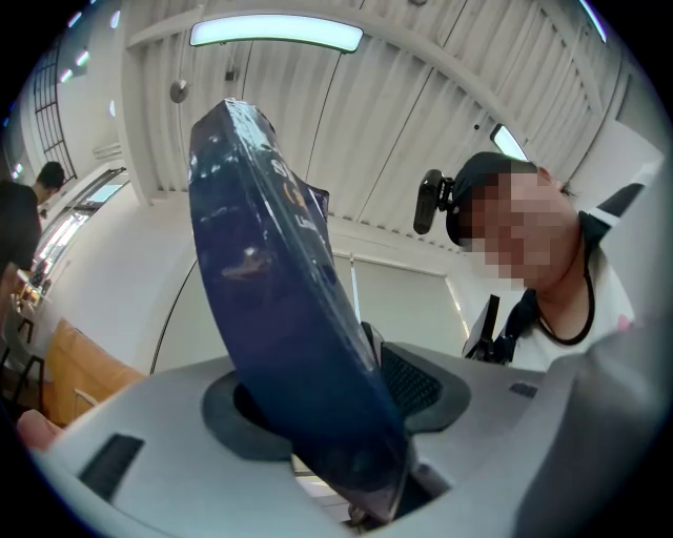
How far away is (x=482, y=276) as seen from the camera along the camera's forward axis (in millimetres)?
1735

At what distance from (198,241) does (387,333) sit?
5.452 ft

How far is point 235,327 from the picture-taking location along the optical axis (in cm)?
5.3

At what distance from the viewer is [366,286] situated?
159.8cm

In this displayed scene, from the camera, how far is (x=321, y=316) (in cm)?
5.7

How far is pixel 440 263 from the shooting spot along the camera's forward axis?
7.476 feet

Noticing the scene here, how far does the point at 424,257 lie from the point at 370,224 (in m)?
0.93

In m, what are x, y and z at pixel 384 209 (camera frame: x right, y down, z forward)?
(0.625, -0.820, 2.061)

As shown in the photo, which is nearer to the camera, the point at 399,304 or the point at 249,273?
the point at 249,273

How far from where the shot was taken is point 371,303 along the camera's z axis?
1.54m

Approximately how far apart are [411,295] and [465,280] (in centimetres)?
98.5

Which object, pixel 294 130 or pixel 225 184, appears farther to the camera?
pixel 294 130

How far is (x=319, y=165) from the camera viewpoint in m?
1.69

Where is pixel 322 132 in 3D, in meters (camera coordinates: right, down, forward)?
(-0.181, -1.501, 1.426)

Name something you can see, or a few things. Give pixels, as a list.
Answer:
- ceiling light (276, 35)

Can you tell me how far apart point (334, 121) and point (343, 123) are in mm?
93

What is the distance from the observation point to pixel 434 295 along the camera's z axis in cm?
200.9

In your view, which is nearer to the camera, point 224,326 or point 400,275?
point 224,326
